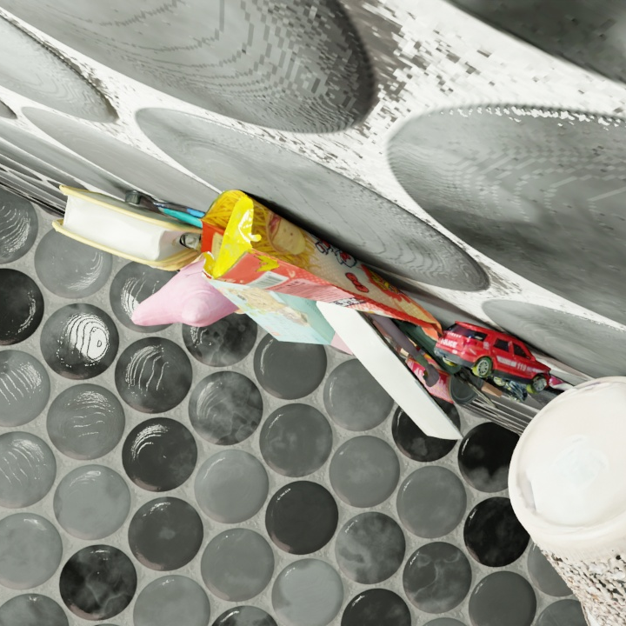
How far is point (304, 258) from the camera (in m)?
0.65
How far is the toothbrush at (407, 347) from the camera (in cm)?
89.8
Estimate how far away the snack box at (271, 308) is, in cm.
87.8
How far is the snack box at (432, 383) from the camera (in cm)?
118.4
